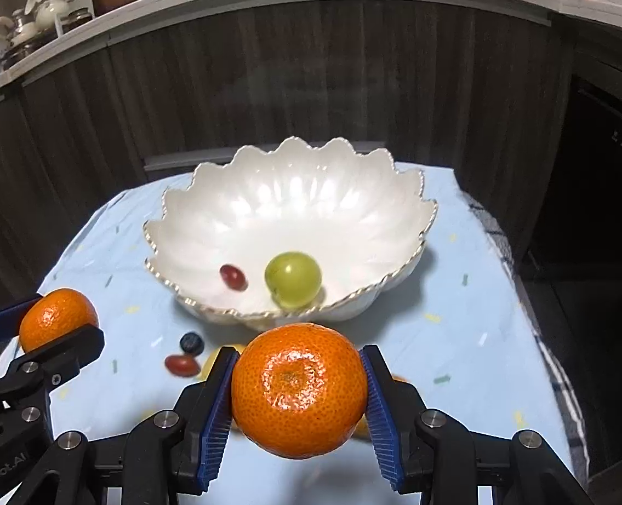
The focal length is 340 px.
d_depth(the spot at (439, 95), the spot at (119, 258)) = 22.2 centimeters
measured depth of the blueberry @ (190, 342) = 26.9 centimeters
farther target (the spot at (435, 156), the spot at (415, 194)) = the spot at (435, 156)
camera-to-spot at (491, 207) distance = 75.1 centimeters
estimated 3D distance, the spot at (363, 485) to the spot at (119, 258) = 36.5 centimeters
camera range to the spot at (227, 478) = 18.7 centimeters
camera-to-spot at (363, 485) distance = 17.9 centimeters
